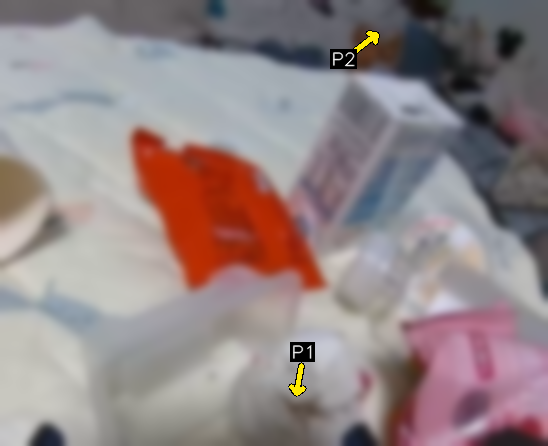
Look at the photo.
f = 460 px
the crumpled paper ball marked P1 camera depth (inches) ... 5.4
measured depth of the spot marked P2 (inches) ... 45.3
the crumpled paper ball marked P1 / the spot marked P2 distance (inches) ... 47.0
